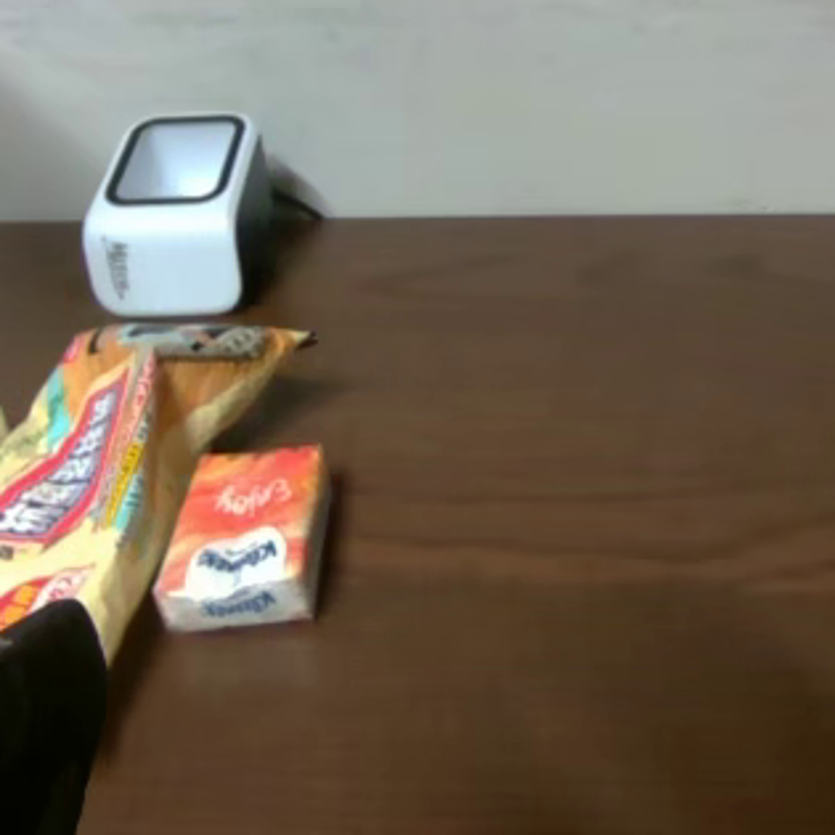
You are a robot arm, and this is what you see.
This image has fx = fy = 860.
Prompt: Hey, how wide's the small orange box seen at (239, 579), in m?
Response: Roughly 0.053 m

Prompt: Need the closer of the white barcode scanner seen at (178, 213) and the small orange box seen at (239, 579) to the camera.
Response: The small orange box

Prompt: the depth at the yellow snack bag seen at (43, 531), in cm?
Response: Roughly 30.1 cm

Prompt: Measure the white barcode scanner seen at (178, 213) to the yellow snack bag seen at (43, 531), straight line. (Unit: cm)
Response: Roughly 22.6 cm

